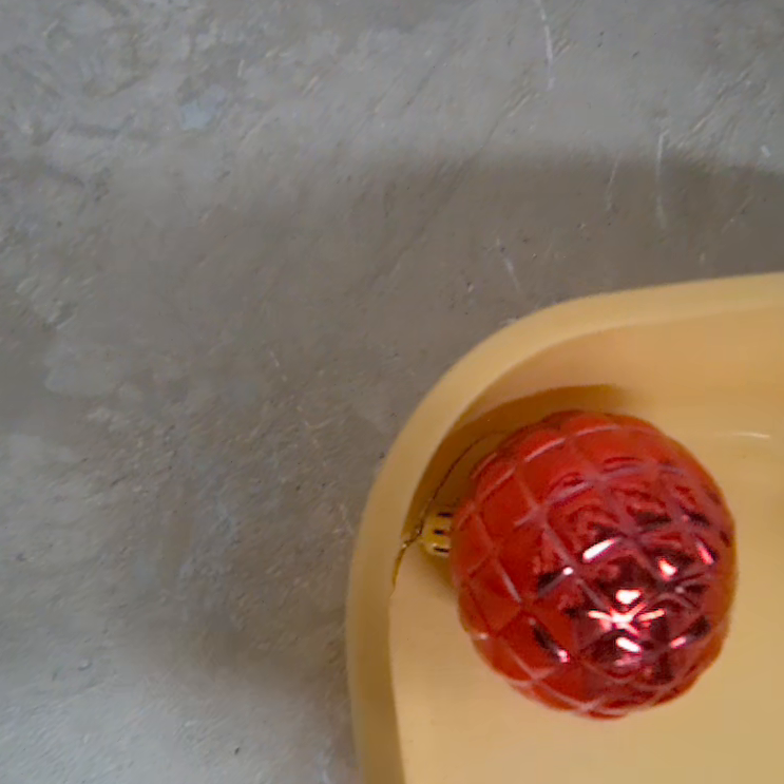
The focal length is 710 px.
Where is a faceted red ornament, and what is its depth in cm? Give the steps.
Pixel: (589, 522)
Opposite edges: (451, 564), (734, 564)
Size in the image = 734 - 451 = 283 px
Actual size: about 5.1 cm
Depth = focal length * actual size / size in the image = 710 * 5.1 / 283 = 12.8 cm
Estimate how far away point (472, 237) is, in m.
0.18
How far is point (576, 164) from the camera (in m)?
0.19
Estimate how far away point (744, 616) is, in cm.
18.1
